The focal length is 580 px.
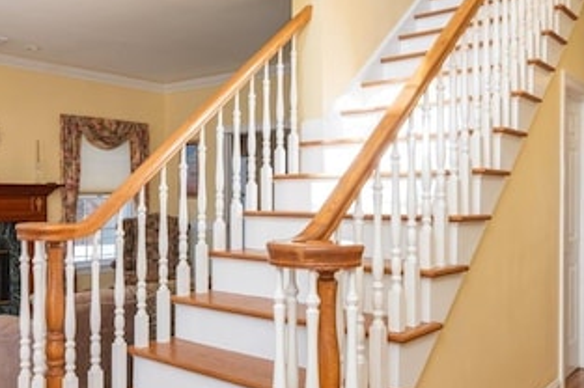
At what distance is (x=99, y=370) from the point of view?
99.1 inches

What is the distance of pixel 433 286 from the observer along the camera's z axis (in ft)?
7.32

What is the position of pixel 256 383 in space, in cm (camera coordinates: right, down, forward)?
(-13, 70, 213)

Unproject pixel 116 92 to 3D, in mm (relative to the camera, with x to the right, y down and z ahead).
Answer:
(-2187, -1267, 7203)

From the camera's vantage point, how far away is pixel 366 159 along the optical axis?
1914mm

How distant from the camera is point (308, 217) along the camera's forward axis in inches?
113

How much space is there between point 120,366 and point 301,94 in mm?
1901

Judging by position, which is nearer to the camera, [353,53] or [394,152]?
[394,152]

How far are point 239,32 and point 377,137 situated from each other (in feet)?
11.9

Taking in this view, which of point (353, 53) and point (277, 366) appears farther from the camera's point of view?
point (353, 53)

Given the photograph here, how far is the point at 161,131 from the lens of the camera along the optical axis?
25.4ft

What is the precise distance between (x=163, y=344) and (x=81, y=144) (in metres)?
4.69

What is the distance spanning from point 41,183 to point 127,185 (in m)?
4.38

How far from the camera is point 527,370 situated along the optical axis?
315cm

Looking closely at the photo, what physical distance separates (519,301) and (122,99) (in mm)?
5644

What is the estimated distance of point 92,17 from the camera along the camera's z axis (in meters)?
4.79

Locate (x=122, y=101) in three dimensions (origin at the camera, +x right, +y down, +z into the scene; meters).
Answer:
(-2.14, -1.16, 7.27)

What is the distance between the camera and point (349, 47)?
3.65 m

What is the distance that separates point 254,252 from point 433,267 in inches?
41.4

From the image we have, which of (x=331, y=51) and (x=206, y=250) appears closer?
(x=206, y=250)

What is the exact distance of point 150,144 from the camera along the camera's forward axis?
7579 mm

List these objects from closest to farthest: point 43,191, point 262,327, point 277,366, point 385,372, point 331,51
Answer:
point 277,366 → point 385,372 → point 262,327 → point 331,51 → point 43,191

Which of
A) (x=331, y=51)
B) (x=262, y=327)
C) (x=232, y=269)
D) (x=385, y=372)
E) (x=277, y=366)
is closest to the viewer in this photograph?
(x=277, y=366)
